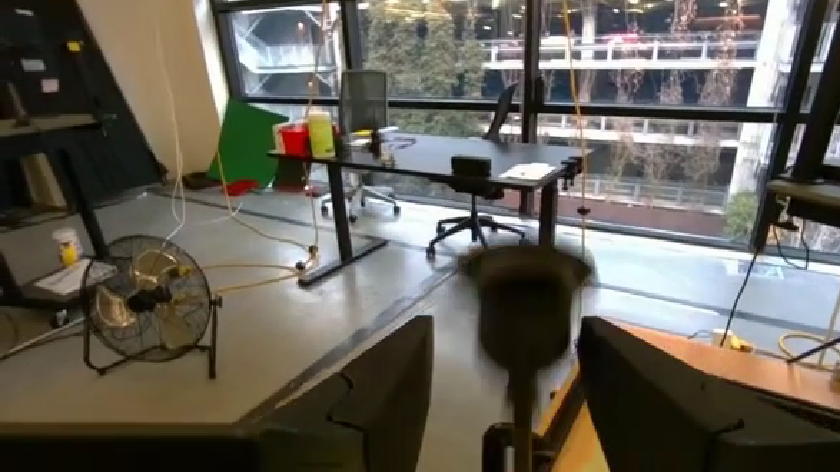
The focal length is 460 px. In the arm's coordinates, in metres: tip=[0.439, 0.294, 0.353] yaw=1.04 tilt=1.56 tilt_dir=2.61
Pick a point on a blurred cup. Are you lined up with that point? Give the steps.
Blurred cup: pixel (530, 295)
Where the gripper would land if it went straight down: (505, 335)
Gap right in the picture ~ 0.005 m
Gap up in the picture ~ -0.004 m
Picture right, in the arm's axes = (cos(yaw), sin(yaw)) = (cos(1.04), sin(1.04)) = (0.506, 0.862)
Picture up, in the arm's axes = (-sin(yaw), cos(yaw)) = (-0.862, 0.506)
Move = gap right * picture right + gap up * picture up = 0.005 * (0.506, 0.862) + (-0.004) * (-0.862, 0.506) = (0.006, 0.002) m
New position = tip + move = (0.439, 0.294) + (0.006, 0.002) = (0.445, 0.296) m
Distance to move = sqrt(0.006**2 + 0.002**2) = 0.006 m
Lined up (within 0.02 m)? 0.006 < 0.02, so yes
